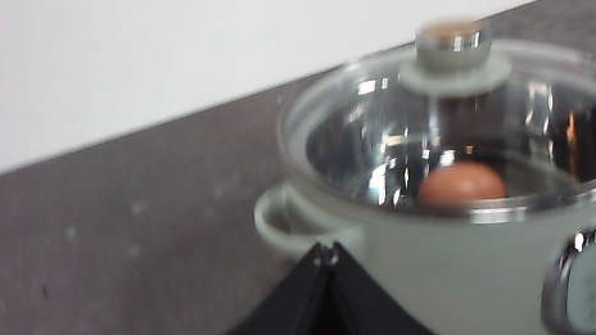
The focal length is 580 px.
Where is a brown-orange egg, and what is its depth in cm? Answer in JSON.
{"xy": [461, 184], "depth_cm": 39.7}
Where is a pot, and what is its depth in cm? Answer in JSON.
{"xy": [484, 261], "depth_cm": 28.6}
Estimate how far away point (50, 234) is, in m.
0.577
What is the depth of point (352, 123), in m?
0.451
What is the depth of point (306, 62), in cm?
84.6
